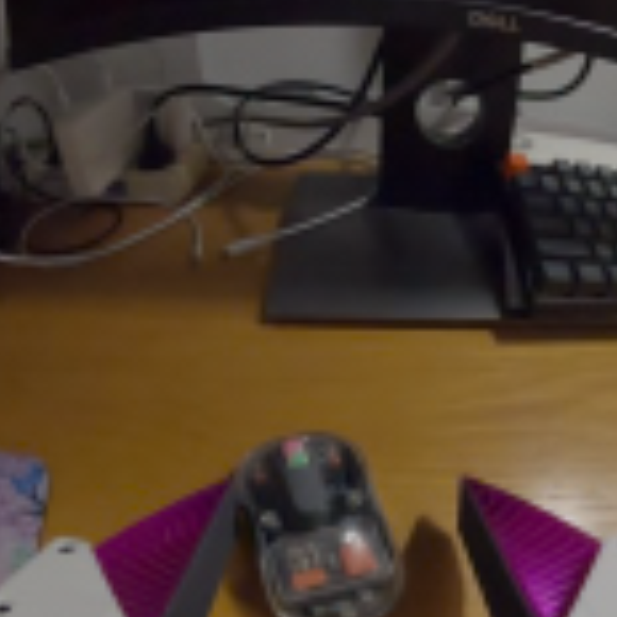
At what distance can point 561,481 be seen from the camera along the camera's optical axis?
0.672 feet

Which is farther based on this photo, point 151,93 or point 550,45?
point 151,93

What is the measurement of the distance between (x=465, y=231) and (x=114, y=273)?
0.280 metres

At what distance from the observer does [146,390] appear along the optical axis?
265mm

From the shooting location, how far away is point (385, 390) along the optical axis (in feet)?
0.843

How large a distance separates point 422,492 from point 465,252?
7.37 inches

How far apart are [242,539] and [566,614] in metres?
0.160

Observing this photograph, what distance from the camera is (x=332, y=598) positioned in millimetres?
139

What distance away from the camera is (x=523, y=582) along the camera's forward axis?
0.086 meters

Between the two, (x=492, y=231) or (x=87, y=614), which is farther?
(x=492, y=231)

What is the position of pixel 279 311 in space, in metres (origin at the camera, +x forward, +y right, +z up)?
(0.295, -0.019, -0.002)

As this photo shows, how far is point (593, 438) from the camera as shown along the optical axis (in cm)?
22.0

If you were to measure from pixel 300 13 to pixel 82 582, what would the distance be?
0.787 feet

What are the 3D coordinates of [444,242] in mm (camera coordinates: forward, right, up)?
(340, 102, 51)

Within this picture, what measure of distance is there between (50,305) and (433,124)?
0.330m

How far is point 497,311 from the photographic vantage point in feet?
0.939

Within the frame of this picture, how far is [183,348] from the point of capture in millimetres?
289

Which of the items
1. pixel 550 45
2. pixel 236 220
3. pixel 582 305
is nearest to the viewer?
pixel 550 45

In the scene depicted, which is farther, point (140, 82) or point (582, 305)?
point (140, 82)

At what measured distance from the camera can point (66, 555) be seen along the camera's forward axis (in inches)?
3.72

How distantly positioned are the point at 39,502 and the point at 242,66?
1.479 feet

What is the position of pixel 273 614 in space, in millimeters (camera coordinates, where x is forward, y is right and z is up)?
(170, -18, -133)

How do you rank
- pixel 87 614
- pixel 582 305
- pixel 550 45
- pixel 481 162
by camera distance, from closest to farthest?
pixel 87 614 < pixel 550 45 < pixel 582 305 < pixel 481 162
